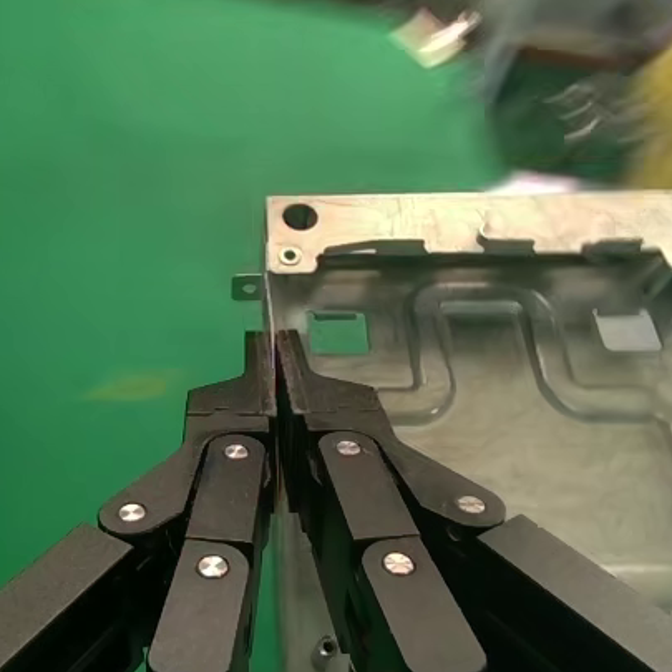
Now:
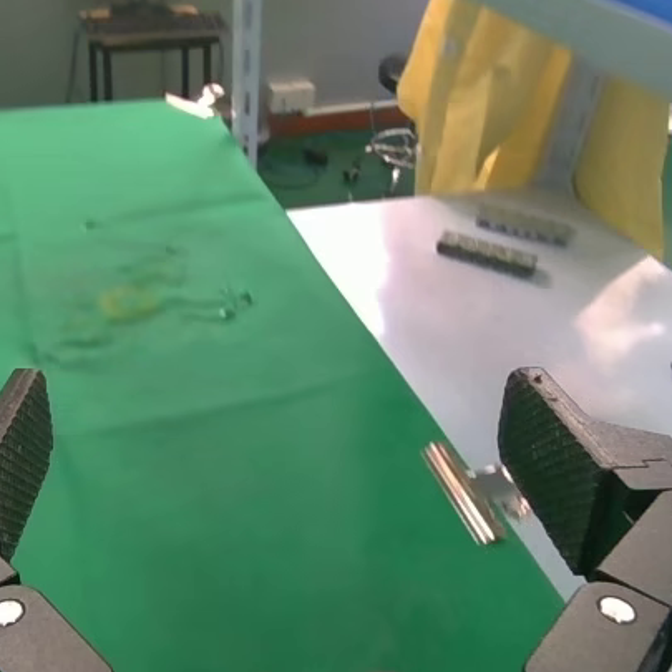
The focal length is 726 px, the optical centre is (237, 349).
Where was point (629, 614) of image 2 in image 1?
on the gripper
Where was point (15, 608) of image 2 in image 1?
on the gripper
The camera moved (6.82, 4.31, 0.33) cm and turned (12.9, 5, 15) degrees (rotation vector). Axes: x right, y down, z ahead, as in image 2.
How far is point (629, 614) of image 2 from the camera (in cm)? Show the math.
Same point in image 1: it moves with the camera, so can't triangulate
Depth by eye ≈ 8.0 cm
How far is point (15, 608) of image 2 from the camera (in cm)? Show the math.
Same point in image 1: it moves with the camera, so can't triangulate
Depth by eye ≈ 8.3 cm
